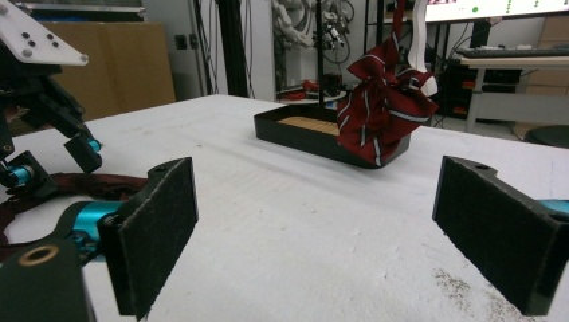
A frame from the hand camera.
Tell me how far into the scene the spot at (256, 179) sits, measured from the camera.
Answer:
30.1 cm.
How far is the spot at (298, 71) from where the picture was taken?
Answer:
308.0 cm.
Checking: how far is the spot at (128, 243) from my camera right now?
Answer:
6.1 cm.
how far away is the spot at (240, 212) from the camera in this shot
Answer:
24.5 cm.
